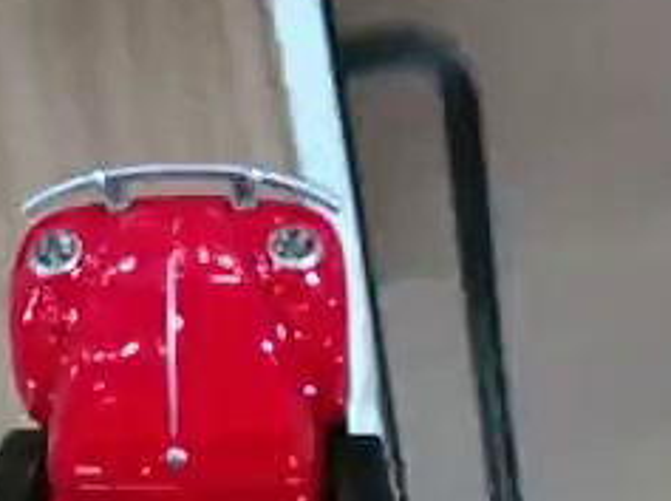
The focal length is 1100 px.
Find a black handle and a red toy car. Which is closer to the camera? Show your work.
Black handle: pixel (380, 46), depth ≈ 24.9 cm
Red toy car: pixel (179, 315), depth ≈ 14.1 cm
Depths: 14.1 < 24.9
Closer: red toy car
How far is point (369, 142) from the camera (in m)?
0.41
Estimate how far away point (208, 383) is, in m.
0.14
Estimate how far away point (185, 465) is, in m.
0.13
